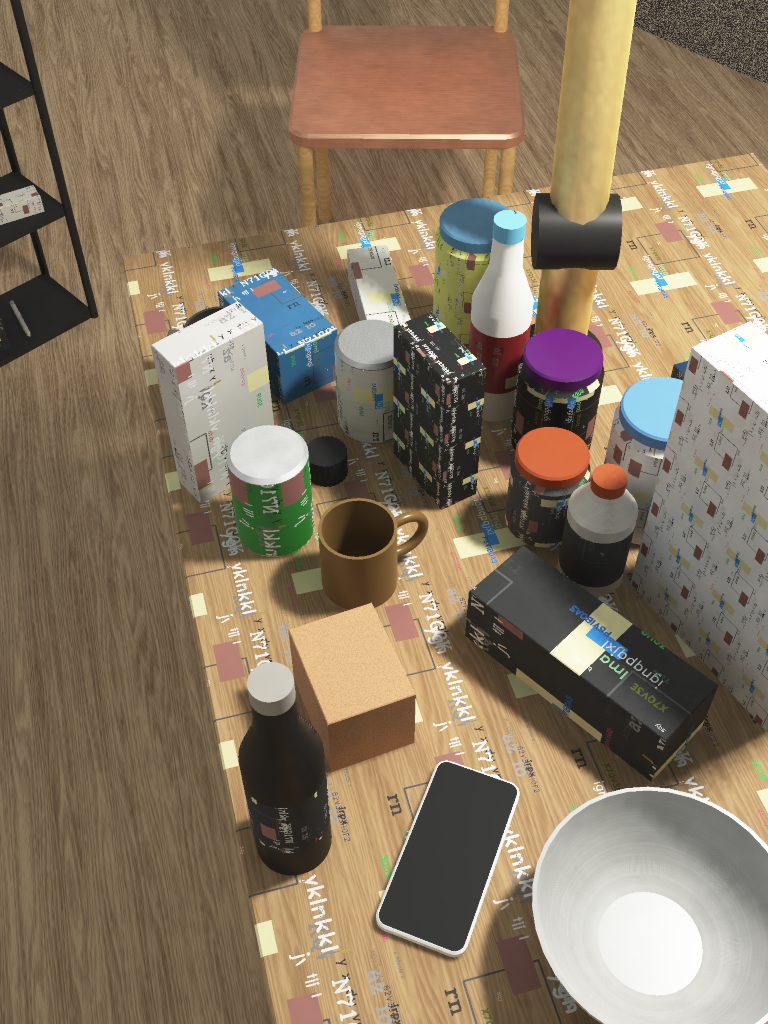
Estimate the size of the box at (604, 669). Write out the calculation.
True size ≈ 21.2 cm
Edge pixels: (486, 577), (690, 737)
Apparent size = √((690 − 486)² + (737 − 577)²) = 259 px
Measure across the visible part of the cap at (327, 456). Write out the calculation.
True size ≈ 5.1 cm
Edge pixels: (325, 436), (330, 486)
Apparent size = √((330 − 325)² + (486 − 436)²) = 50 px
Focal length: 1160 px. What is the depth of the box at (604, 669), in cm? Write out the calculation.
Depth = focal length × true size / apparent size = 1160 × 21.2 / 259 = 94.9 cm
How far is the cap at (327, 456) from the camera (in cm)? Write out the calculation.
Depth = focal length × true size / apparent size = 1160 × 5.1 / 50 = 118.3 cm
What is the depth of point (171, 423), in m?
1.088
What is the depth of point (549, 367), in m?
1.088
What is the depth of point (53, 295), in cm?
252.1
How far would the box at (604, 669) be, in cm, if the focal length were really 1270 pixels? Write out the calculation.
Depth = focal length × true size / apparent size = 1270 × 21.2 / 259 = 104.0 cm
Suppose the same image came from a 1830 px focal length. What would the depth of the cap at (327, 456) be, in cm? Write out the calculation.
Depth = focal length × true size / apparent size = 1830 × 5.1 / 50 = 186.7 cm
